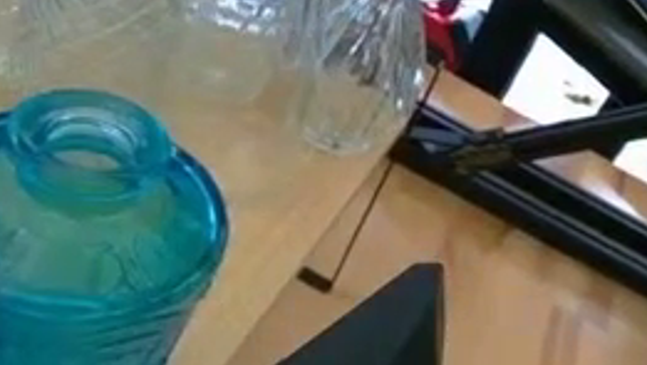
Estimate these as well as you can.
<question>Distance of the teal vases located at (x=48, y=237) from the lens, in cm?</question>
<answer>18.8</answer>
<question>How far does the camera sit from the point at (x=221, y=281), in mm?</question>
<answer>302</answer>
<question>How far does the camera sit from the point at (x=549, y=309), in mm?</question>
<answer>579</answer>
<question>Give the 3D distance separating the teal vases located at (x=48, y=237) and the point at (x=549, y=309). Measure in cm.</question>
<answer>45.8</answer>
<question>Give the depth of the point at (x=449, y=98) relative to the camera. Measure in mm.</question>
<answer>743</answer>
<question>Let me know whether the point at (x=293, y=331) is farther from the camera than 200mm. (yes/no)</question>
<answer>yes</answer>
